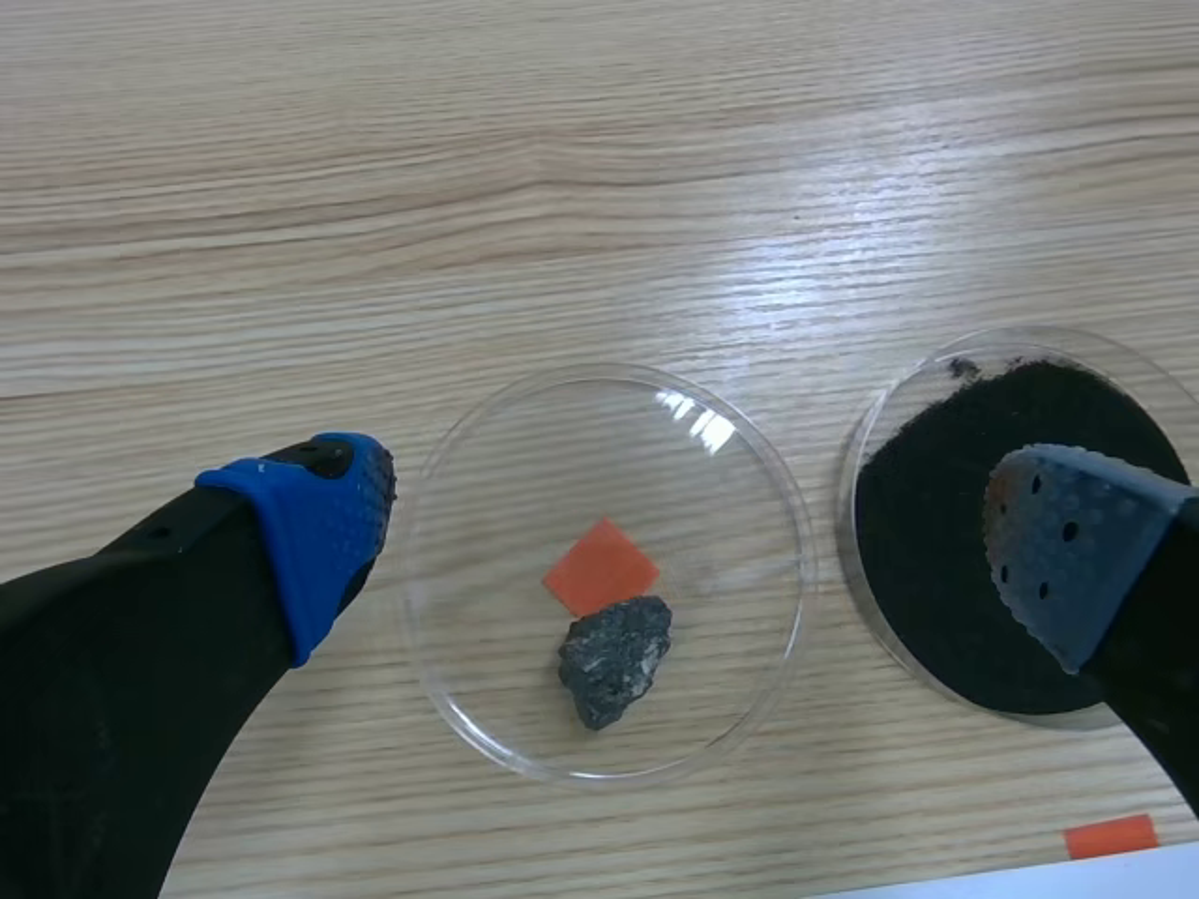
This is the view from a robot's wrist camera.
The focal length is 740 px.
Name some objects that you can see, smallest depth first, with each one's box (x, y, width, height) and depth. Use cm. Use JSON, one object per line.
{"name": "dark gray rock", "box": [558, 596, 115, 134], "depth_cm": 14.9}
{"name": "orange paper square", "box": [1064, 815, 94, 45], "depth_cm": 16.3}
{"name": "orange paper square", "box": [543, 517, 116, 99], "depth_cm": 17.0}
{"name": "black powder", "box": [856, 361, 332, 354], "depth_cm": 17.1}
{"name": "clear petri dish", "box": [399, 365, 416, 423], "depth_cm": 17.4}
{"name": "clear petri dish", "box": [837, 326, 362, 403], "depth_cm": 18.0}

